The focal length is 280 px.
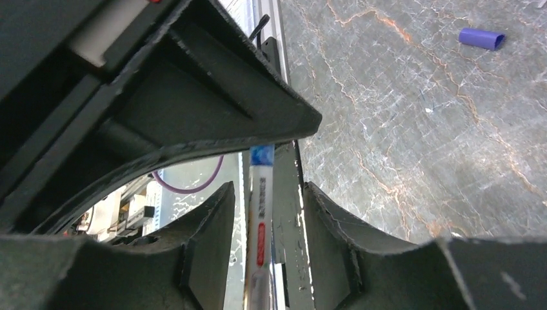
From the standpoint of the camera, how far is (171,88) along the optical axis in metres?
0.101

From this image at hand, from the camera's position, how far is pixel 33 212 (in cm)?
7.3

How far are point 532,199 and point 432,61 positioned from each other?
142mm

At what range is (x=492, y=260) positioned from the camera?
1.29 inches

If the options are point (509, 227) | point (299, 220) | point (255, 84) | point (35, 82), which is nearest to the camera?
point (35, 82)

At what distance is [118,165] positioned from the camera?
87mm

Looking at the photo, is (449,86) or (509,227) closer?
(509,227)

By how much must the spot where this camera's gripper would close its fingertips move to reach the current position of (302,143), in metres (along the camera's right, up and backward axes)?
(0.042, 0.033, -0.221)

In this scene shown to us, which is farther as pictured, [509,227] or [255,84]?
[509,227]

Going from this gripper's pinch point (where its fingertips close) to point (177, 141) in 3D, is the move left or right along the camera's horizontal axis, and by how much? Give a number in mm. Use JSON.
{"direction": "left", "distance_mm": 32}

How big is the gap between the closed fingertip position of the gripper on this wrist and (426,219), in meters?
0.165

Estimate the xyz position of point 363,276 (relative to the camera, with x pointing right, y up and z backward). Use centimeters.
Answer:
(1.7, -2.2, -5.0)

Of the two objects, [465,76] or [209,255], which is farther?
[465,76]

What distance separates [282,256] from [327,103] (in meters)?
0.202

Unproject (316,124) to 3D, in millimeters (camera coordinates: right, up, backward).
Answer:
(22, 16, -140)

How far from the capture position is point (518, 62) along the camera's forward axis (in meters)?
0.212

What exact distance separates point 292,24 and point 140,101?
1.334ft

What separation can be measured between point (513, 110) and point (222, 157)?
39.3 cm

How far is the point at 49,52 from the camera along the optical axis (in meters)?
0.070

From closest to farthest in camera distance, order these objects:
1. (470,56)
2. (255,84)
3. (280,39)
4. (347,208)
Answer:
(255,84) → (470,56) → (347,208) → (280,39)

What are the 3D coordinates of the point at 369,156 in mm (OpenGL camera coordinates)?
(102, -1, -291)

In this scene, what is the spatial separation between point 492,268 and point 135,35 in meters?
0.097

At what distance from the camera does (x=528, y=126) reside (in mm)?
199

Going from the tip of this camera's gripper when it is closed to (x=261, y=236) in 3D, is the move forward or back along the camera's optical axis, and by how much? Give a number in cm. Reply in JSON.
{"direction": "back", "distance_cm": 2.7}

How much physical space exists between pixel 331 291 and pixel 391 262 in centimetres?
3.5

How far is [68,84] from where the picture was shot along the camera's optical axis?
83 mm

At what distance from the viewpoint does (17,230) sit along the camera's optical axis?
0.070 meters
